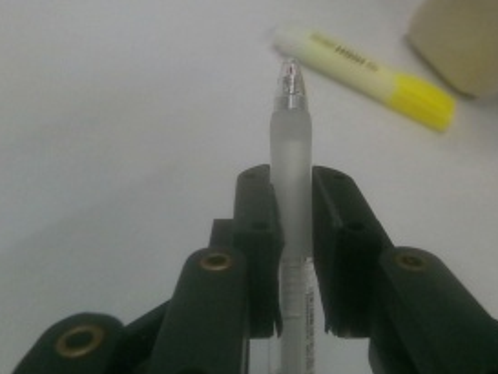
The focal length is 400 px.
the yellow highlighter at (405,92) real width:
2.0 centimeters
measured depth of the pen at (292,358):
8.5 centimeters
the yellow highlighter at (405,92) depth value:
24.0 centimeters
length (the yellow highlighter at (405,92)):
11.9 centimeters
